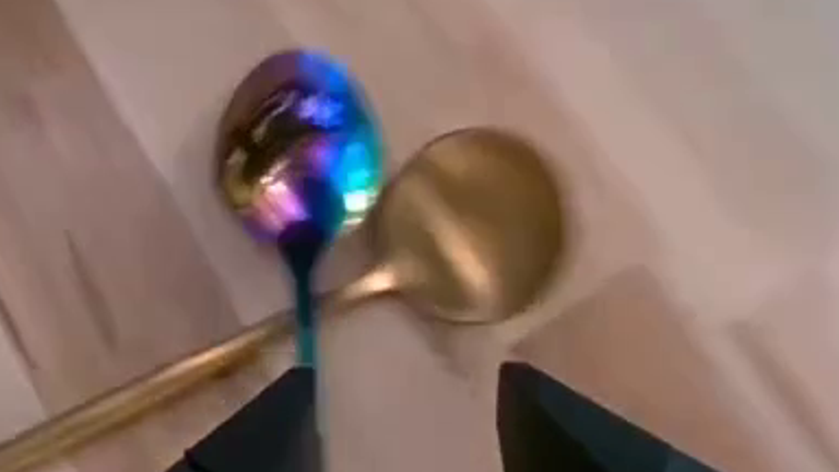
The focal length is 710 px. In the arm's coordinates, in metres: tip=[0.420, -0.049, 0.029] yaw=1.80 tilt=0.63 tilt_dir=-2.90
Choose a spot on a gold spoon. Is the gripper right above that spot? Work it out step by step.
Gold spoon: at (464, 228)
Where the gripper would land: (396, 413)
Offset right in the picture ≈ 0.015 m
Offset up in the picture ≈ 0.038 m
Picture right, in the arm's axes = (cos(yaw), sin(yaw)) = (cos(1.80), sin(1.80)) = (-0.227, 0.974)
Picture up, in the arm's axes = (-sin(yaw), cos(yaw)) = (-0.974, -0.227)
Move = offset right · picture right + offset up · picture up = 0.015 · (-0.227, 0.974) + 0.038 · (-0.974, -0.227) = (-0.040, 0.006) m
New position = tip + move = (0.420, -0.049) + (-0.040, 0.006) = (0.380, -0.043) m
Length of the move = √((-0.040)² + 0.006²) = 0.040 m
Lined up (within 0.02 m)? 0.040 ≥ 0.02, so no
